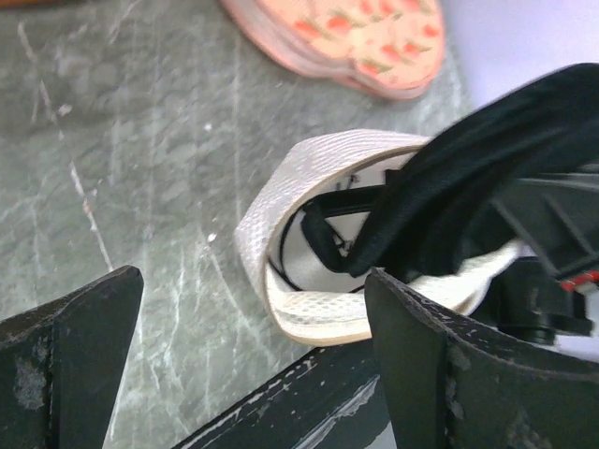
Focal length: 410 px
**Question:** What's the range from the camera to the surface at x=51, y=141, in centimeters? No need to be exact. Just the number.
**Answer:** 26

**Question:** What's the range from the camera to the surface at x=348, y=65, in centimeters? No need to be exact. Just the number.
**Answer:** 43

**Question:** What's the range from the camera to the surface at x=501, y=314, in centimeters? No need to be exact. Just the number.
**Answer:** 44

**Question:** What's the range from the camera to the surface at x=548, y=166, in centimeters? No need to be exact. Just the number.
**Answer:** 22

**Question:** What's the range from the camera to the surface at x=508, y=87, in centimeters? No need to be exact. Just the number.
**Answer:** 67

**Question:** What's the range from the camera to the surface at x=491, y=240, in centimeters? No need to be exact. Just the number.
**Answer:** 26

